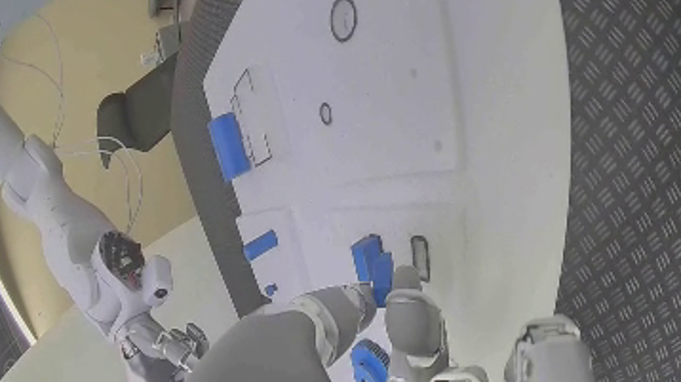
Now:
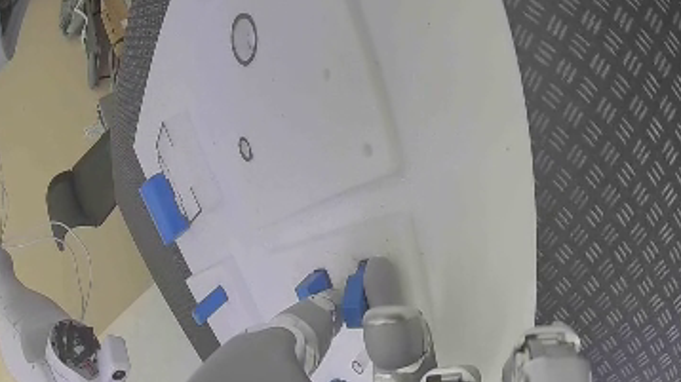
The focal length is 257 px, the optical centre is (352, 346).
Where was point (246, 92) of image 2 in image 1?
[335, 64]
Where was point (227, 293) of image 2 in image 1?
[278, 239]
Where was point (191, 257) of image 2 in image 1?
[246, 198]
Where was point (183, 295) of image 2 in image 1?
[229, 233]
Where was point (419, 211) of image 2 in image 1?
[471, 208]
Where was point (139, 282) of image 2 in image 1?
[183, 211]
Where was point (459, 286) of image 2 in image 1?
[493, 279]
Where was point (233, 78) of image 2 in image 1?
[325, 50]
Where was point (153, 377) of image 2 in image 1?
[183, 305]
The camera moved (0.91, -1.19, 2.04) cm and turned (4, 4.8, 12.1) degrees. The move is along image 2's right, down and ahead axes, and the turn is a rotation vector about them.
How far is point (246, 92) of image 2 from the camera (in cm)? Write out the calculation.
In image 1: (335, 64)
Lens distortion: too large to triangulate
Depth ≈ 10.4 cm
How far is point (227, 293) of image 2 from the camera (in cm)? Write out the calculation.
In image 1: (278, 239)
Lens distortion: too large to triangulate
Depth ≈ 24.1 cm
